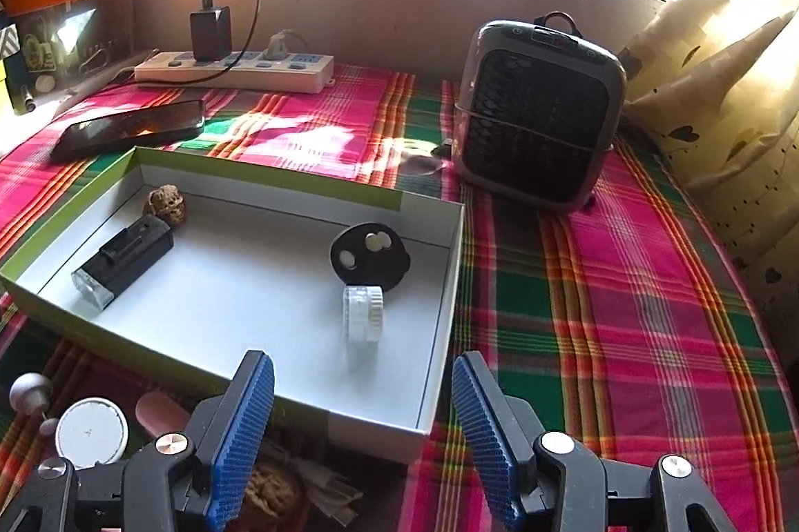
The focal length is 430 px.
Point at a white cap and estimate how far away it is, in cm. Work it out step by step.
Pixel: (364, 315)
Opposite edges: (362, 342), (364, 286)
Span in the image = √((364 − 362)² + (342 − 286)²) = 56 px
True span ≈ 2.7 cm
Distance from the camera = focal length × true span ÷ span in the image = 430 × 2.7 ÷ 56 = 20.7 cm
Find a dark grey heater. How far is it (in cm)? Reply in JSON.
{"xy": [541, 101], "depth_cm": 25.7}
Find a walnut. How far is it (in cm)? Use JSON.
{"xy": [164, 203], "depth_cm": 24.8}
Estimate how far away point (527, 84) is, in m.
0.255
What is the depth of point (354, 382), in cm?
19.3
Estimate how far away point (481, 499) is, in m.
0.154
